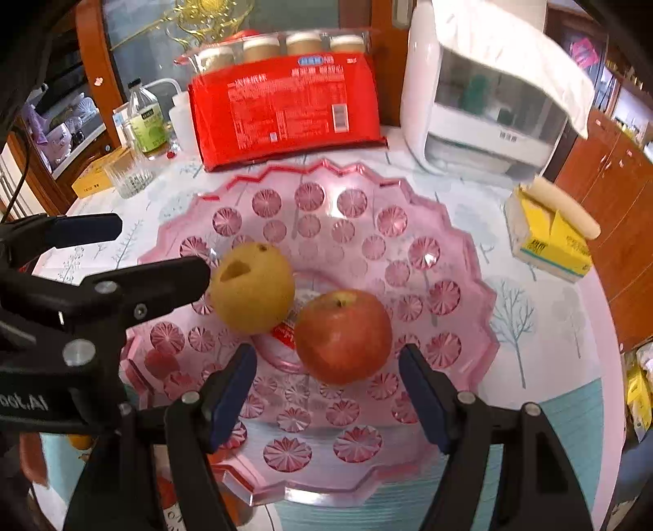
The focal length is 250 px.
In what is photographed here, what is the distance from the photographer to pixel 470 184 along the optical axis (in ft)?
1.069

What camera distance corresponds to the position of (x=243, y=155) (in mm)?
316

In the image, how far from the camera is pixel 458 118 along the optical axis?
23.4 cm

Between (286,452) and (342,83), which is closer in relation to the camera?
(286,452)

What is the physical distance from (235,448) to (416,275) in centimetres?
18.8

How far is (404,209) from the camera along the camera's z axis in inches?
8.39

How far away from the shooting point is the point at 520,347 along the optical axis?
0.634ft

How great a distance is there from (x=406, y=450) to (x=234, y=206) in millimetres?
242

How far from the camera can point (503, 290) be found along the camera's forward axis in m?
0.228

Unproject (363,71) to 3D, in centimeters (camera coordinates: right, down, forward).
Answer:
(5.3, -31.0, 26.9)

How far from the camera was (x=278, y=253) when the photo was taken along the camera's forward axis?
18.1cm

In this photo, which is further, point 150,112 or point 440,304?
point 150,112

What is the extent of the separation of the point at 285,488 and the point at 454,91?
0.404 m

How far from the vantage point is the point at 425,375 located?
0.080 metres

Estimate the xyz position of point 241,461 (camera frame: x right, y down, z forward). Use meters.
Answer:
(-0.049, 0.103, 0.108)

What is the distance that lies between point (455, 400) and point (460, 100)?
1.098 ft

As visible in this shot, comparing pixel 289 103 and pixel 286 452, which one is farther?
pixel 289 103

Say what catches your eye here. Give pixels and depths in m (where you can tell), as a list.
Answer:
- round yellow pear [252, 288]: 0.167 m
- scalloped pink glass bowl [449, 253]
- red apple [343, 337]: 0.148 m
- yellow tissue box [551, 241]
- white appliance [481, 106]: 0.223 m
